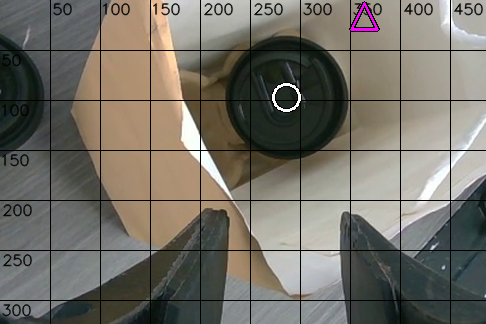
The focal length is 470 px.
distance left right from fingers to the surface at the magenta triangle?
Close to 6 centimeters to the right.
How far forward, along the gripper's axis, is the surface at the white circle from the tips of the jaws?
The surface at the white circle: 16 centimeters.
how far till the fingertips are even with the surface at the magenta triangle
About 22 centimeters, forward only.
